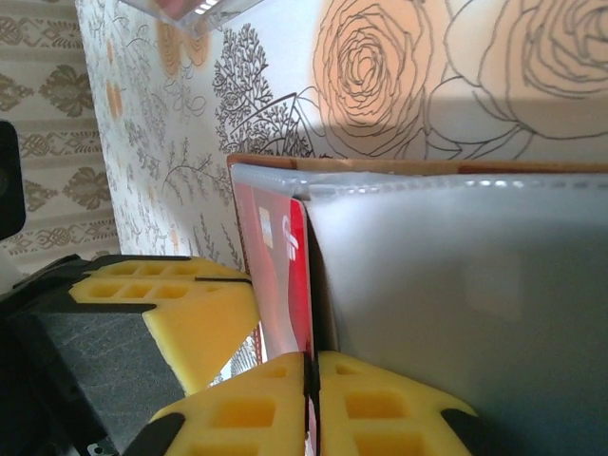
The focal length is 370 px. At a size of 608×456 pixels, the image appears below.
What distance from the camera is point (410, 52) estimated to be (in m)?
0.071

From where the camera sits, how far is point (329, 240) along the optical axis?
0.081 metres

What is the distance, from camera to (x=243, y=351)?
0.617 feet

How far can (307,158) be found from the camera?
97 millimetres

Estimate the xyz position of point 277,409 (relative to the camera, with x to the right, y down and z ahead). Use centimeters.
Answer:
(-0.5, 3.1, 6.3)

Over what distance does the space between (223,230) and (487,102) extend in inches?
5.32

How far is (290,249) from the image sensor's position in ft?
0.299

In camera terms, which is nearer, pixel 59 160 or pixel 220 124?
pixel 220 124

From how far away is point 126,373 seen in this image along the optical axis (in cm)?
11.7

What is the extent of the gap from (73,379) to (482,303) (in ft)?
0.408

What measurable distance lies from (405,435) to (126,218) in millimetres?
447

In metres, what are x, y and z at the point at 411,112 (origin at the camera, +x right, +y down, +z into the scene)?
(0.021, -0.023, 0.074)

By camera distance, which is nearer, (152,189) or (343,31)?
(343,31)

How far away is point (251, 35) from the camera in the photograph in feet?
0.389

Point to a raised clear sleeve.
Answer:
(456, 304)

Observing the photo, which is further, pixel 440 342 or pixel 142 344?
pixel 142 344

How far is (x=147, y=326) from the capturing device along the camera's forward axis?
0.112 m
